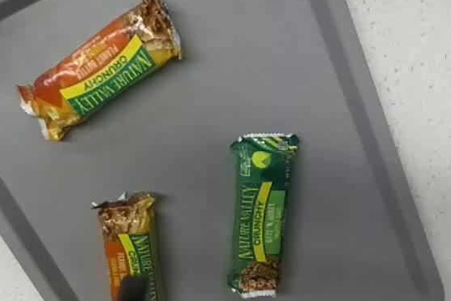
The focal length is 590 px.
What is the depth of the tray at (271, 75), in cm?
45.0
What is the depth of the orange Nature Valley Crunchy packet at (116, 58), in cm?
41.6
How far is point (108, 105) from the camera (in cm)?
44.3
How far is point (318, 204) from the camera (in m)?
0.483
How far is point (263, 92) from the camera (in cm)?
44.6
